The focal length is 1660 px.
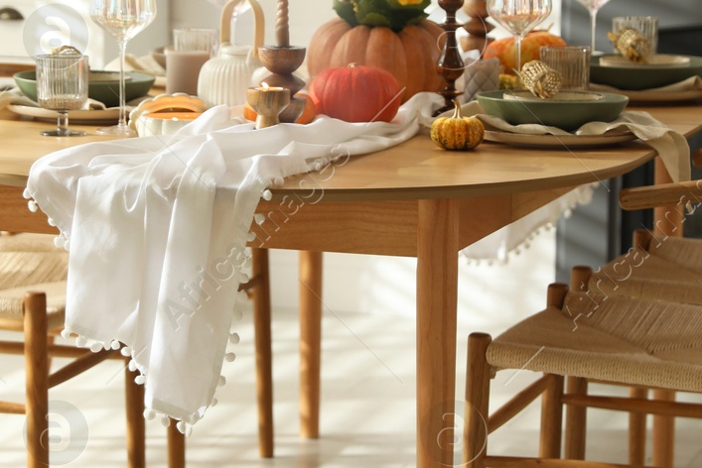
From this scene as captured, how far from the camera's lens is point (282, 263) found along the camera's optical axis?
16.5ft

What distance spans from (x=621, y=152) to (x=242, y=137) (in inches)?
23.0

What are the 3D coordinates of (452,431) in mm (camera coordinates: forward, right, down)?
(2285, 138, 272)

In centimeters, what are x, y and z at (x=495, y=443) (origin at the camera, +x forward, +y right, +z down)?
(364, 32, 46)

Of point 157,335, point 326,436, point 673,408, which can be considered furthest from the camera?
point 326,436

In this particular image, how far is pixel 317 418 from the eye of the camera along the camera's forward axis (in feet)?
12.3

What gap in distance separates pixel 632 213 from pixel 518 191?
233 cm

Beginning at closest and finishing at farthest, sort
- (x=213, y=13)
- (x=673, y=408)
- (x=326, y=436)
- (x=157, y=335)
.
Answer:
1. (x=157, y=335)
2. (x=673, y=408)
3. (x=326, y=436)
4. (x=213, y=13)

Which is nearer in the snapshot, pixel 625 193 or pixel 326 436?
pixel 625 193

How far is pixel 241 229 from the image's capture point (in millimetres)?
2173

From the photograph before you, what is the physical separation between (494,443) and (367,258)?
1.45m

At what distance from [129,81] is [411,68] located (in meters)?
0.50

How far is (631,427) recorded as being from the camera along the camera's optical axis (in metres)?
3.34

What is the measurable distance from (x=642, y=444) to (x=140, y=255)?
58.3 inches

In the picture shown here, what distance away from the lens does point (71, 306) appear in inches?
88.4

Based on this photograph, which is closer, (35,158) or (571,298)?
(35,158)

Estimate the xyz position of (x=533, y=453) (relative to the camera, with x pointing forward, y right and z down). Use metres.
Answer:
(3.60, 0.39, 0.47)

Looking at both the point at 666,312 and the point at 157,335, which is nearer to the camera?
the point at 157,335

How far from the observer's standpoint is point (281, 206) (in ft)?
7.35

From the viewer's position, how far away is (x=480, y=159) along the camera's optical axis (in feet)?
7.96

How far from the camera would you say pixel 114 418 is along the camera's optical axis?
12.7ft

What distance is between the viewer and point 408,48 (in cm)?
281

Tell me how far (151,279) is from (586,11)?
2436mm
